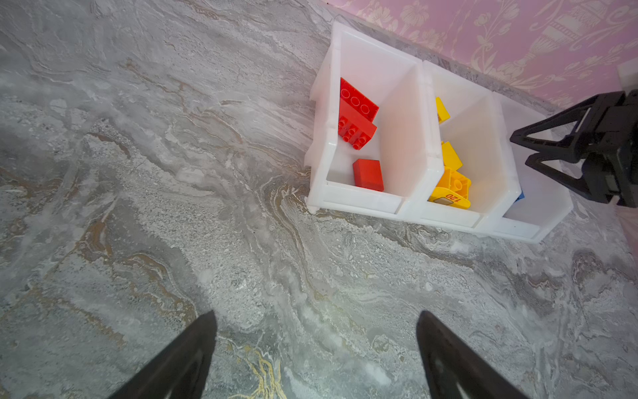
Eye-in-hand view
Query: How far are the surface at (139, 324) and the surface at (136, 72) from each other?
Result: 22.7 cm
Query: How far are the surface at (127, 24) and the surface at (340, 118) from each other?
Result: 25.3 cm
Query: How far are the surface at (522, 280) and the surface at (288, 246) from each other?
Result: 36.9 cm
